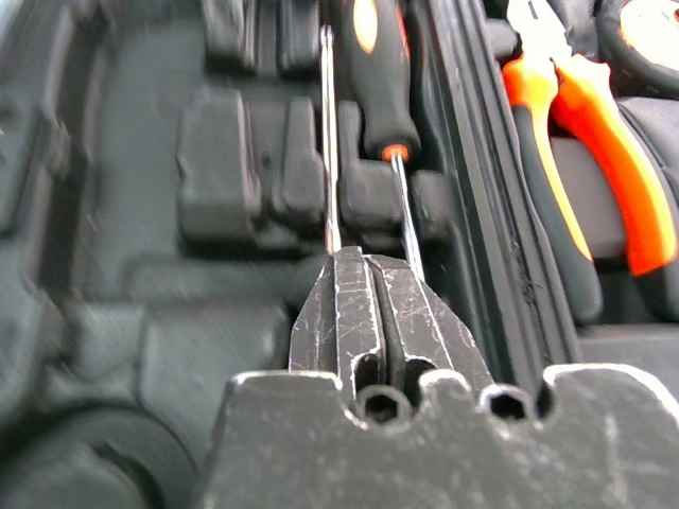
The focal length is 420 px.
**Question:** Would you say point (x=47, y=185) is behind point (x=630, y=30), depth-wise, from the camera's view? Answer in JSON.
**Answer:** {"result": false}

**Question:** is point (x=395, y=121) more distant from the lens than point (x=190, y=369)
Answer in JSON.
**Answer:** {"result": true}

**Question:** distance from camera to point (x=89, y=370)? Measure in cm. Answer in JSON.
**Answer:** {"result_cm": 10.1}

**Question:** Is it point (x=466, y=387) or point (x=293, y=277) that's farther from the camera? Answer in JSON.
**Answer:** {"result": "point (x=293, y=277)"}

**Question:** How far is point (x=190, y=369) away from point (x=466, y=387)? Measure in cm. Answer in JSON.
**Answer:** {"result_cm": 7.0}

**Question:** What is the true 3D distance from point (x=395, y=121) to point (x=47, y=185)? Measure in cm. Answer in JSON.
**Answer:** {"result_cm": 10.4}

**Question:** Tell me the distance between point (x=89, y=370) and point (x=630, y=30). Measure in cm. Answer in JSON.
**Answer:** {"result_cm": 22.9}

